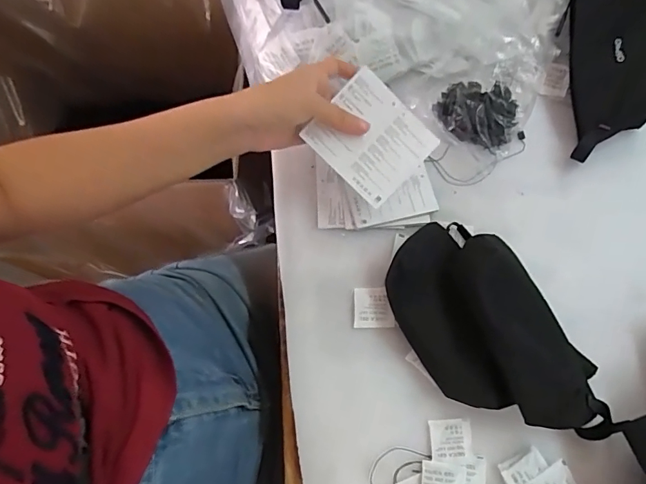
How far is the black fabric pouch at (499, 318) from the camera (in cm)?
40.2
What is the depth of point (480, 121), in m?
0.459
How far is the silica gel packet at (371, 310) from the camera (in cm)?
43.4
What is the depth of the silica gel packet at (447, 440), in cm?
40.7
